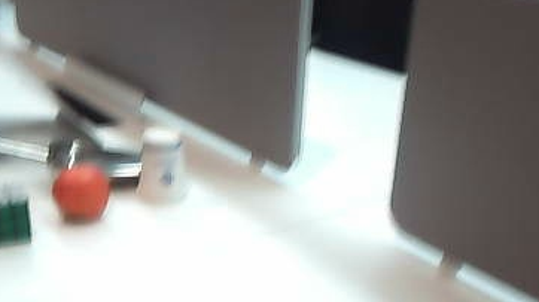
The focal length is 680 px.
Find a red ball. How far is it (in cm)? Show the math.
Location: (81, 188)
Opposite edges: (52, 191), (109, 191)
Apparent span = 109 − 52 = 57 px
Real span ≈ 7.2 cm
Distance = focal length × real span ÷ apparent span = 680 × 7.2 ÷ 57 = 85.9 cm
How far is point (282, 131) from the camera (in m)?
1.009
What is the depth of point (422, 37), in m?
0.753
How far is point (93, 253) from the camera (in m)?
0.836
